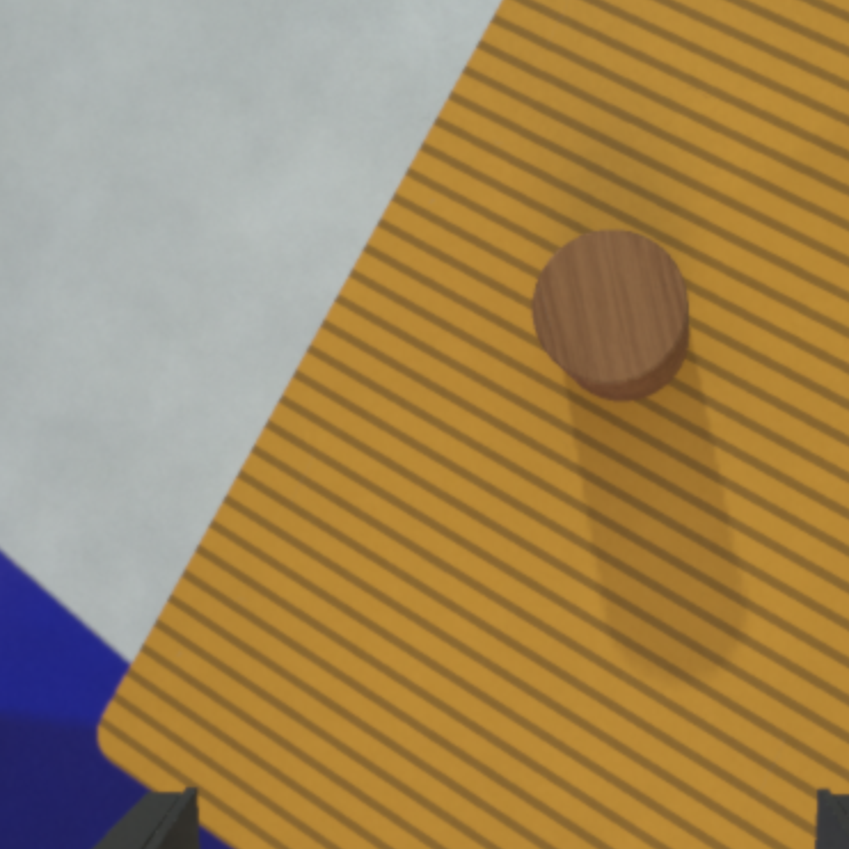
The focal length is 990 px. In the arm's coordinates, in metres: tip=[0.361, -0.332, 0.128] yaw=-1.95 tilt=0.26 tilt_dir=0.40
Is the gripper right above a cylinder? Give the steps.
Cylinder: at (614, 314)
Where the gripper would land: (615, 640)
Offset right in the image ≈ 0.004 m
Offset up in the image ≈ 0.084 m
Image right, in the arm's axes = (cos(yaw), sin(yaw)) = (cos(-1.95), sin(-1.95)) = (-0.370, -0.929)
Image up, in the arm's axes = (-sin(yaw), cos(yaw)) = (0.929, -0.370)
Move = offset right × image right + offset up × image up = 0.004 × (-0.370, -0.929) + 0.084 × (0.929, -0.370) = (0.077, -0.035) m
New position = tip + move = (0.361, -0.332) + (0.077, -0.035) = (0.438, -0.367) m
Distance to move = √(0.077² + (-0.035)²) = 0.085 m
Lined up (within 0.02 m)? 0.085 ≥ 0.02, so no
